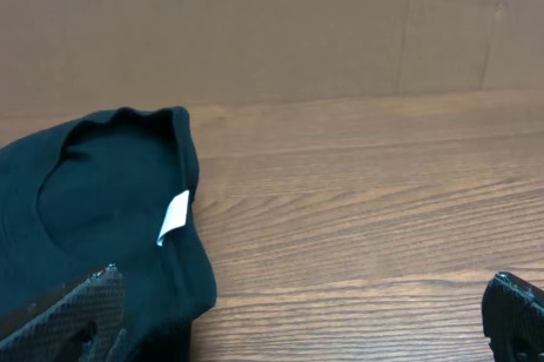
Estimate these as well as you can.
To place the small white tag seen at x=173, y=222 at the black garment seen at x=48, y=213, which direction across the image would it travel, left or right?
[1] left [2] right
[1] left
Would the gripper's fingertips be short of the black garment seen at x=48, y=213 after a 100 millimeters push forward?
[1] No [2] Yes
[2] Yes
